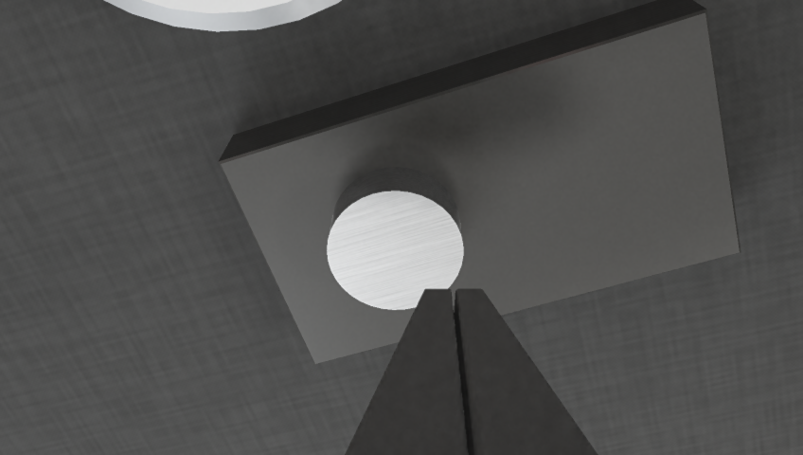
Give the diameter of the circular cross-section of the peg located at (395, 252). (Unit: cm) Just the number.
2.8
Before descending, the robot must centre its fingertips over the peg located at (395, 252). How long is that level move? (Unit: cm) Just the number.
1.2
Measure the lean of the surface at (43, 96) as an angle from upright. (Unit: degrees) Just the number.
90
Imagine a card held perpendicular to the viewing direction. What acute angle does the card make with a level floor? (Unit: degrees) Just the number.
28
